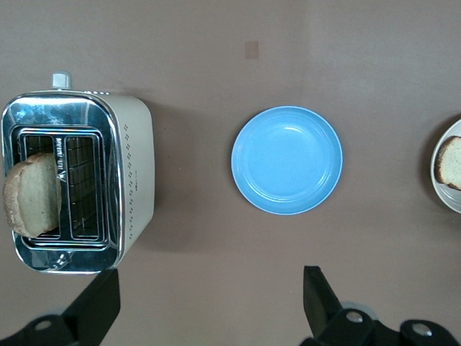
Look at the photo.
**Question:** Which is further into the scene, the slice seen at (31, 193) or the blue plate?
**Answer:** blue plate

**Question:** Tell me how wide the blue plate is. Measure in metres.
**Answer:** 0.199

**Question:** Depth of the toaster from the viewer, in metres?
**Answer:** 0.390

